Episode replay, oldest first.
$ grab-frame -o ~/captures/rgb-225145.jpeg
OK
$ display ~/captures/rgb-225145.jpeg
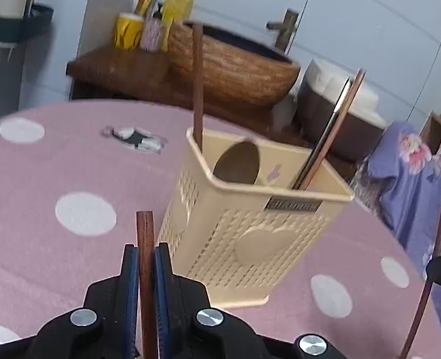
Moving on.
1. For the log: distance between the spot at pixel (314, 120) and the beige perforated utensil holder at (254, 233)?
60.2 cm
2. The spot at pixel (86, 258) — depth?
29.9 cm
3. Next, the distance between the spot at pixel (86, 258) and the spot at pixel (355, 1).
119.1 cm
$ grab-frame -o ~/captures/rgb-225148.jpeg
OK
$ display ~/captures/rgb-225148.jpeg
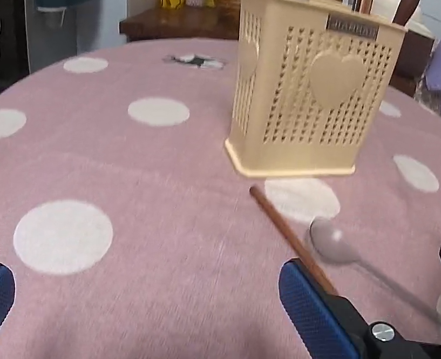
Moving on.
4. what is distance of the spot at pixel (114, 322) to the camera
16.5 cm
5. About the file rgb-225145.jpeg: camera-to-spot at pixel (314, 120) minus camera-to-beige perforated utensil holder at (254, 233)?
53.5 cm
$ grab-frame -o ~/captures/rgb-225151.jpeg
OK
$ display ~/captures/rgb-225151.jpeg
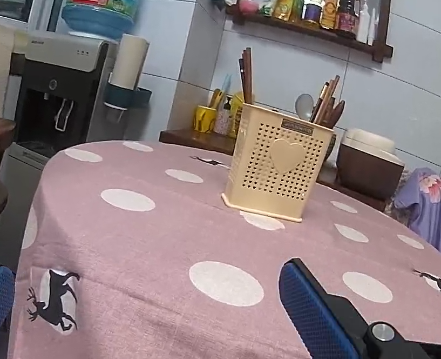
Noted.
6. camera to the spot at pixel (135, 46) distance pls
91.5 cm
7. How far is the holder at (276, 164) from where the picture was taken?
48.9 cm
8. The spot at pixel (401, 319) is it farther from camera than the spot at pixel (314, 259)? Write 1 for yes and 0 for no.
0
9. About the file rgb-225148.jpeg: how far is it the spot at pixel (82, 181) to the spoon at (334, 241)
20.6 cm
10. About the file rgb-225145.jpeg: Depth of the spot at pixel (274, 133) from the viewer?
78.4 cm
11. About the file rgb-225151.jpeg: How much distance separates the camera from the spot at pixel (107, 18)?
93.7 cm
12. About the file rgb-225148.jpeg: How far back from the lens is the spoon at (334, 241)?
24.3 cm
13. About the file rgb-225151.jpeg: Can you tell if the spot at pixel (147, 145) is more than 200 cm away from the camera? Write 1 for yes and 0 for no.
0
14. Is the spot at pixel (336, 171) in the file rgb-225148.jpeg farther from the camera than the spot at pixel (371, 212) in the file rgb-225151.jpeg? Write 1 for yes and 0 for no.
0
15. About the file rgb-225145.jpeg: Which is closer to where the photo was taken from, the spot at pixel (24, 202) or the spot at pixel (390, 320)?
The spot at pixel (24, 202)
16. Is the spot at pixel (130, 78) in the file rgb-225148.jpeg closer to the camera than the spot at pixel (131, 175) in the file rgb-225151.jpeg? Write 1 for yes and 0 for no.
1
